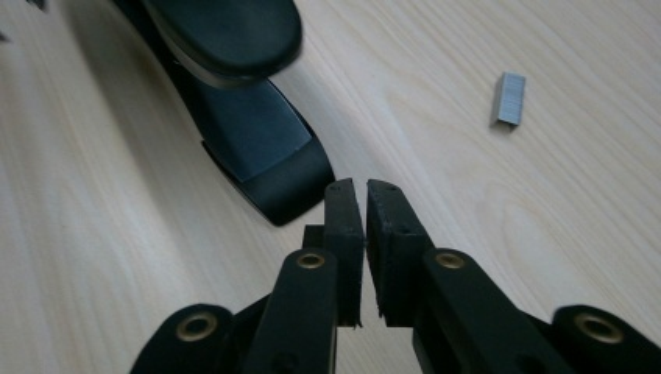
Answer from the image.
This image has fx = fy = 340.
distance from camera to the spot at pixel <262, 239> = 168 mm.
est. distance the spot at pixel <262, 239> to the spot at pixel <551, 155> = 166 mm.
viewer distance to the spot at pixel <398, 310> = 77 mm.
Distance (the spot at pixel <167, 92>, the spot at pixel <151, 116>) = 17 mm.
the spot at pixel <36, 192> depth (from camera) = 171 mm.
depth of the spot at pixel <111, 176> = 175 mm.
3D dist the spot at pixel <398, 310> to the spot at pixel <36, 192> = 191 mm.
